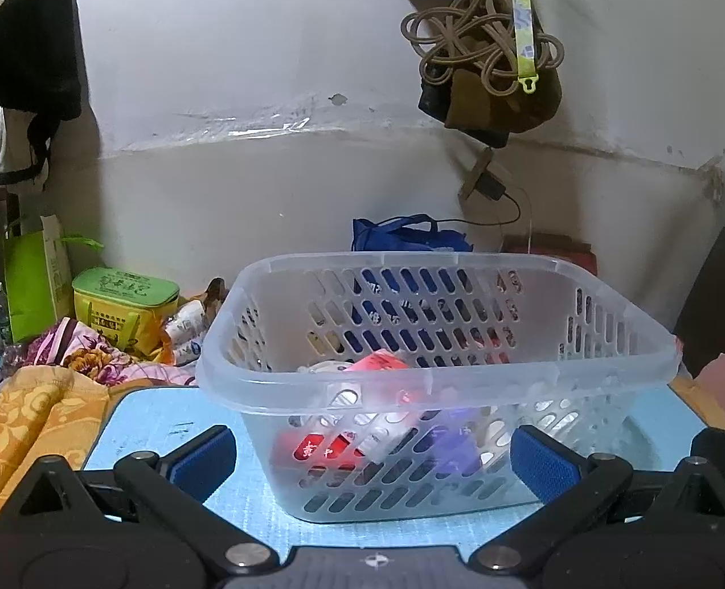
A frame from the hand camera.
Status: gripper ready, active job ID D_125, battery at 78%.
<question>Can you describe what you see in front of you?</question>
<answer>A translucent plastic basket with several items inside sits on a light blue surface between my gripper fingers. Behind it are a blue bag, a yellow container with a green lid and some patterned fabrics. A bag with a coiled cord hangs on the worn, pale wall.</answer>
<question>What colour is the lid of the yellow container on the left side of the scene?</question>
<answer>Green</answer>
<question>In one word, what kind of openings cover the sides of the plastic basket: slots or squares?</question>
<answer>Slots</answer>
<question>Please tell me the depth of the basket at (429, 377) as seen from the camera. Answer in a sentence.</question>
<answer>The camera's distance to the basket at (429, 377) comes out to 0.181m.</answer>
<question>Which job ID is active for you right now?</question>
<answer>D_125</answer>
